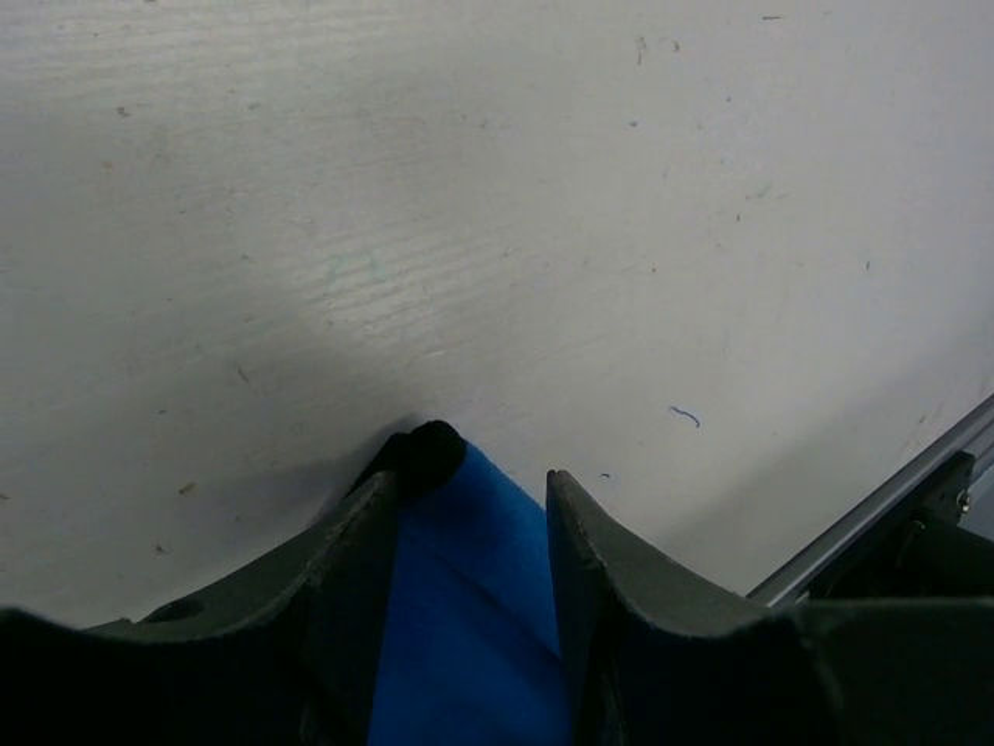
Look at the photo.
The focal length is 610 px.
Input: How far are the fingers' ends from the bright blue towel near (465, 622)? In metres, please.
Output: 0.059 metres
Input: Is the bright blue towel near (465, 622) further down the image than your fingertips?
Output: yes
